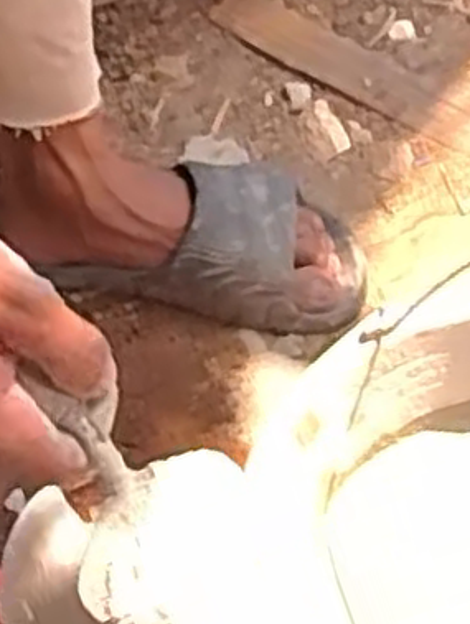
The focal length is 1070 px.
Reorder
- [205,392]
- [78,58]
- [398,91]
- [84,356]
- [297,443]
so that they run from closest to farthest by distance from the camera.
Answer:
[84,356], [297,443], [78,58], [205,392], [398,91]

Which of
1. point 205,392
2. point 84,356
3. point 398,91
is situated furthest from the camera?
point 398,91

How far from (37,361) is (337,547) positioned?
0.236 metres

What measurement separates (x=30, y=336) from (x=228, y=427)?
34.1 centimetres

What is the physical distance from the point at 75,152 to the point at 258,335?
0.176 meters

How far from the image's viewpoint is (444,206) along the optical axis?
0.827 metres

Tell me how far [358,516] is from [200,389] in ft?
0.620

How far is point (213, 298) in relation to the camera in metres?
0.764

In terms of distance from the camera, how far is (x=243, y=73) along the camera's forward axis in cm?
90.7

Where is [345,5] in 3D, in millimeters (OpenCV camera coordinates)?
(96, -260, 939)

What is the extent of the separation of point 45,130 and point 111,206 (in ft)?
0.213

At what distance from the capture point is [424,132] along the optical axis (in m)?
0.861

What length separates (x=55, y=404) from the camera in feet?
1.425

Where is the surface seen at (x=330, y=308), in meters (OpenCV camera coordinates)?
(0.068, -0.002, 0.763)

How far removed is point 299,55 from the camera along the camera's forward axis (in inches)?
35.92

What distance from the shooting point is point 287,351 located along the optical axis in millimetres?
762

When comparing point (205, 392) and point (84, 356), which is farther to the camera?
point (205, 392)

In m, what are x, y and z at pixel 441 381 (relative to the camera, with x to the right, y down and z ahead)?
(0.118, 0.040, 0.605)

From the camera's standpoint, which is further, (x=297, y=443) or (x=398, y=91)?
(x=398, y=91)

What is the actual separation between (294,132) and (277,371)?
8.79 inches

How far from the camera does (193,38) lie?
917 mm

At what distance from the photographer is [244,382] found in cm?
74.4
